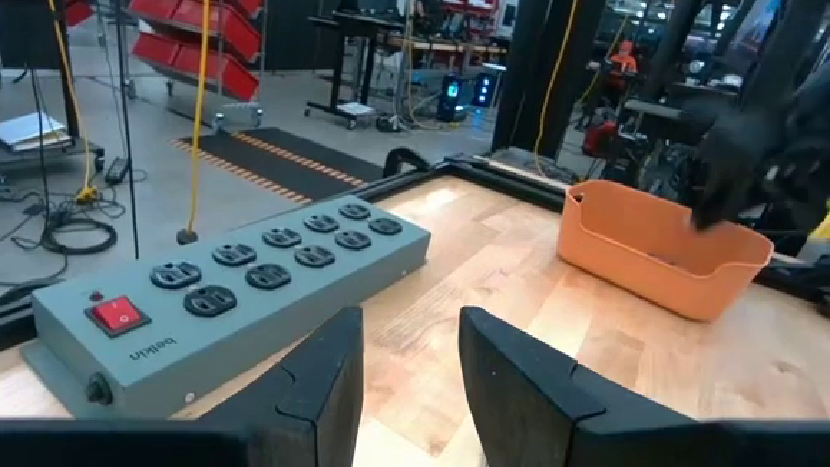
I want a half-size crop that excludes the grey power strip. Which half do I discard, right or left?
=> left
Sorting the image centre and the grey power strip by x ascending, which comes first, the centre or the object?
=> the object
